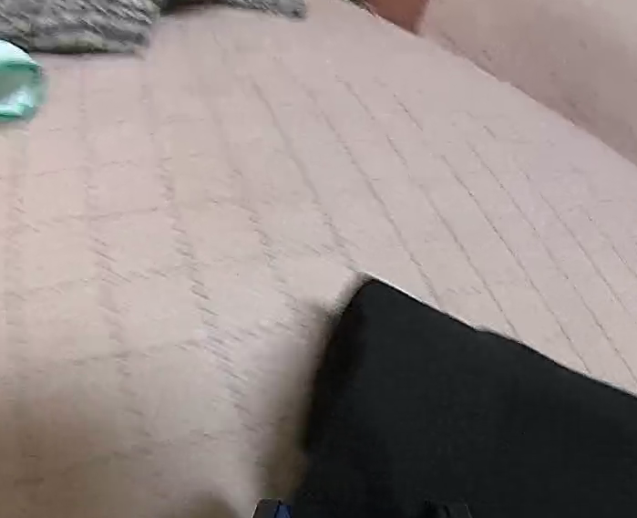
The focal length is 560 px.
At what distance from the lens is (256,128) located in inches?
11.60

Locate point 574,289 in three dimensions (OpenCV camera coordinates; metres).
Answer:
(0.139, 0.012, 0.284)

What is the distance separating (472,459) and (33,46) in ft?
1.045

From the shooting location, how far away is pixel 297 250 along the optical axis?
9.14 inches

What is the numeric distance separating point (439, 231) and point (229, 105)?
135mm

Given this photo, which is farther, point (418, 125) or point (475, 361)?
point (418, 125)

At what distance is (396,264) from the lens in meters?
0.246

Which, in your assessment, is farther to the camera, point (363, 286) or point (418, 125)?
point (418, 125)

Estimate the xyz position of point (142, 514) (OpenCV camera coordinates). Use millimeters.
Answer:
(-48, 65, 132)

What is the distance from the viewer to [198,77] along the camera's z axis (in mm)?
322

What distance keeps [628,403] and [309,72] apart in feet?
0.931

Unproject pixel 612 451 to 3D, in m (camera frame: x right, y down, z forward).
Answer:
(0.110, 0.068, 0.180)

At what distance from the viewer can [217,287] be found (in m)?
0.204

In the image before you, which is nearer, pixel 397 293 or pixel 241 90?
pixel 397 293

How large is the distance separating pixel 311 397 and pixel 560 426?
0.089m

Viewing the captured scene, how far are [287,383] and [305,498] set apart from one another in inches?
1.98

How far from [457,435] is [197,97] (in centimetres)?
23.1

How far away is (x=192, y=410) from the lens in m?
0.163

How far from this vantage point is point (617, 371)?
246 mm

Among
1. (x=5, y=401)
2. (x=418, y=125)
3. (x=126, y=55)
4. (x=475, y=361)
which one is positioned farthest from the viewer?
(x=418, y=125)

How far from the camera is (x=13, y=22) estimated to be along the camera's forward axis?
0.280 metres

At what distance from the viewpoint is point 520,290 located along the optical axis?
0.264 m

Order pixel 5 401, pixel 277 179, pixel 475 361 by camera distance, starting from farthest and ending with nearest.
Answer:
1. pixel 277 179
2. pixel 475 361
3. pixel 5 401
